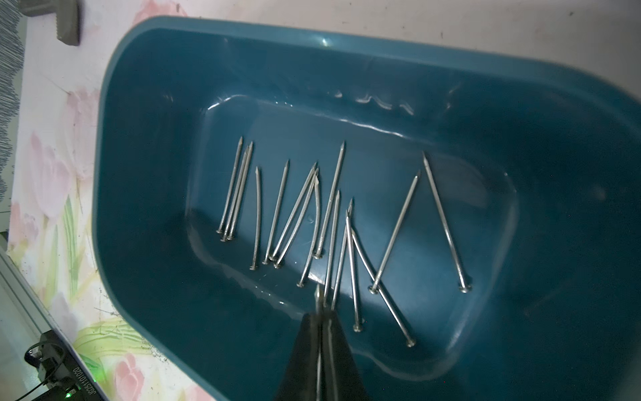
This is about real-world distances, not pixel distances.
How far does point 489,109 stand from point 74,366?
511mm

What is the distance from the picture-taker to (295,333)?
0.15 metres

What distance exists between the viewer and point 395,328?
0.14 meters

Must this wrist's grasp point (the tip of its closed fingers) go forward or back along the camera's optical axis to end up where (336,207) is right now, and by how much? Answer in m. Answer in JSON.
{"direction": "forward", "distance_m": 0.051}

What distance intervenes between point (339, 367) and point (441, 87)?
0.294ft

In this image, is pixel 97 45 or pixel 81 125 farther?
pixel 81 125

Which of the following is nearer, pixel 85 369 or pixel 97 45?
pixel 97 45

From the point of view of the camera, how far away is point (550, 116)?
6.7 centimetres

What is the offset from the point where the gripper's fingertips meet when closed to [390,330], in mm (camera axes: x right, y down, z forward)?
(46, 29, 46)

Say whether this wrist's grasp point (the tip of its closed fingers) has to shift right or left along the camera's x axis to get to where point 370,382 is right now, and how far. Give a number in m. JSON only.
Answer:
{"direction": "right", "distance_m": 0.031}

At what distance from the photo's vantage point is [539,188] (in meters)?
0.10

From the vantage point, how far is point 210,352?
13.0 cm

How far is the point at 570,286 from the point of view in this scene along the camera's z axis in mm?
79

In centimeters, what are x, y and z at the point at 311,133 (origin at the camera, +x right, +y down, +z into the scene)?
(-0.4, -3.9, 15.0)

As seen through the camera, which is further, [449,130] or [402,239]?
[402,239]

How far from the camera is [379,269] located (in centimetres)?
13.9

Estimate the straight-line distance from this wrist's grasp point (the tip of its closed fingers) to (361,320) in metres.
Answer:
0.07

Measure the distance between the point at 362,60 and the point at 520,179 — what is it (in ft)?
0.30

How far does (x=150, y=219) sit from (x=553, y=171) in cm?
23.4

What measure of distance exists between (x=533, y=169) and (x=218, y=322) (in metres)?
0.19

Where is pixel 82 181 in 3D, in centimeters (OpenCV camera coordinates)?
(-28.1, -1.6, 26.8)

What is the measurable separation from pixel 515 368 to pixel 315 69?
144mm

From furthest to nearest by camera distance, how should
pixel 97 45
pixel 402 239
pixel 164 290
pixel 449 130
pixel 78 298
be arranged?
pixel 78 298, pixel 97 45, pixel 164 290, pixel 402 239, pixel 449 130

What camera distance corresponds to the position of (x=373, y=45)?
73mm

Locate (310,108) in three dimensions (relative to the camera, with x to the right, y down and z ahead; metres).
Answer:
(-0.004, -0.053, 0.145)

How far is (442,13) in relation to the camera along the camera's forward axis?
120 mm

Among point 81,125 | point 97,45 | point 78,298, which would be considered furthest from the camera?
point 78,298
